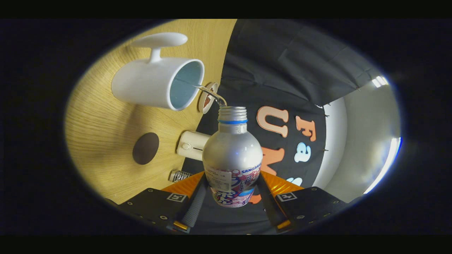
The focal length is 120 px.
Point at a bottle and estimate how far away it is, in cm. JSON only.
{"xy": [233, 150], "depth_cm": 10.0}
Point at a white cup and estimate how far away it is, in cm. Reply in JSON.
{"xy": [151, 82], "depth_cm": 6.7}
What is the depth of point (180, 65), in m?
0.069
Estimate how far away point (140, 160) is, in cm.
19.3
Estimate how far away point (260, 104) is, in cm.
89.6
